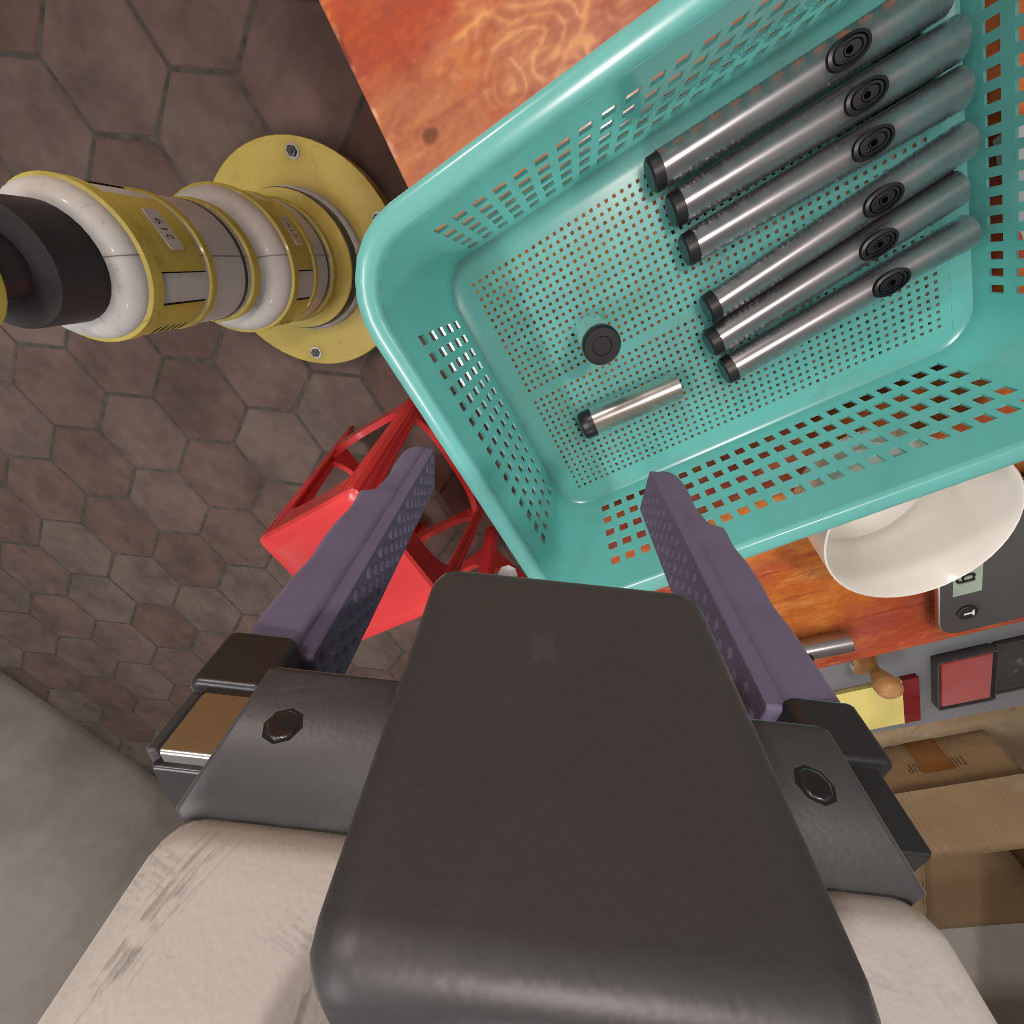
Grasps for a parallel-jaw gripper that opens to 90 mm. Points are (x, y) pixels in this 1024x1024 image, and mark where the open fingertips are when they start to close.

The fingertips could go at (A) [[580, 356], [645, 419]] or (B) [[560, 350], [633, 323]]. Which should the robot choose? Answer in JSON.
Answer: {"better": "B", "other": "finger_hits_object"}

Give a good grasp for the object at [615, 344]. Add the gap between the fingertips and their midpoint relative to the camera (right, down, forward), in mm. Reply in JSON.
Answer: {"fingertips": [[569, 360], [624, 313]], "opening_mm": 45, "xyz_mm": [56, -117, 293]}

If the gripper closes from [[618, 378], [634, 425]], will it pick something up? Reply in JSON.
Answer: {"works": true}

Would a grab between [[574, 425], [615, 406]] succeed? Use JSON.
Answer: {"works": false, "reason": "finger_hits_object"}

